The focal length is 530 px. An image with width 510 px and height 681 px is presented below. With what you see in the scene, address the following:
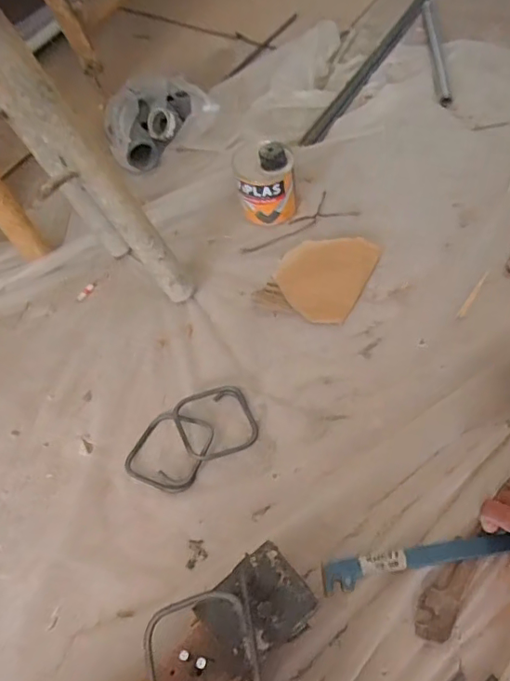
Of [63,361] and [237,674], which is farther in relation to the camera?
[63,361]

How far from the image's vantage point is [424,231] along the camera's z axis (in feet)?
2.81

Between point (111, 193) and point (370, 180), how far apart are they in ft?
1.49

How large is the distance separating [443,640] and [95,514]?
1.418 feet

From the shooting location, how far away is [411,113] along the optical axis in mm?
1022

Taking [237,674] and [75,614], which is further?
[75,614]

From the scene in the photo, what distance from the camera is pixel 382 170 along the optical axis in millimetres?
948

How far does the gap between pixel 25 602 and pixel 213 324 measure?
1.384 ft

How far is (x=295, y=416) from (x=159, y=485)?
19.3 centimetres

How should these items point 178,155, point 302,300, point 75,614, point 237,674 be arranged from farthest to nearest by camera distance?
point 178,155
point 302,300
point 75,614
point 237,674

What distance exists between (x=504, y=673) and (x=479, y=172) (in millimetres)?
772

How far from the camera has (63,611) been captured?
1.972ft

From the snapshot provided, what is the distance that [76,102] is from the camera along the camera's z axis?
1.15 meters

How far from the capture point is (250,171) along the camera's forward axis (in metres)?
0.85

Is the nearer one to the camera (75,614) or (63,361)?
(75,614)

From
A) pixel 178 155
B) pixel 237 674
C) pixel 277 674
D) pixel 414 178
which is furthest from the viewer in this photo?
pixel 178 155

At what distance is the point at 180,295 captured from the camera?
820 millimetres

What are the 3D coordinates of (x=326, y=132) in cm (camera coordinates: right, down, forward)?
(14.3, -38.2, 101.0)

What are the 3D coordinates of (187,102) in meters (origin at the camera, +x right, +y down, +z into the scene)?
(-0.112, -0.429, 1.036)

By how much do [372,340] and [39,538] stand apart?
49.9cm

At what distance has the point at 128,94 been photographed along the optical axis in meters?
1.02

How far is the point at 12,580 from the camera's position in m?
0.64

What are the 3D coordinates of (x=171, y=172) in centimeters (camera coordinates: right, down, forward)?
(-13.9, -29.5, 100.7)
